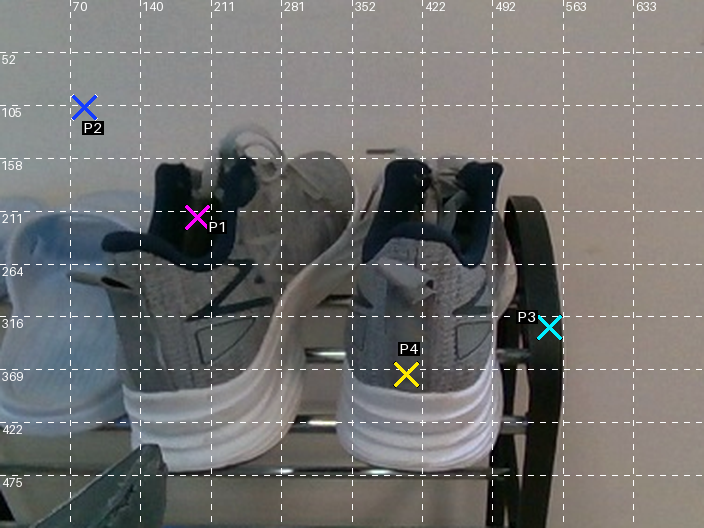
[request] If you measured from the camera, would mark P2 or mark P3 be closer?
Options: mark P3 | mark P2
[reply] mark P3
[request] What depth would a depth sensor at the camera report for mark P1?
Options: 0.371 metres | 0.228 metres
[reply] 0.371 metres
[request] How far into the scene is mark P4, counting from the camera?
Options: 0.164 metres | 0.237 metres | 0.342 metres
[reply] 0.342 metres
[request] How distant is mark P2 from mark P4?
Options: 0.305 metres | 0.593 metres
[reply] 0.305 metres
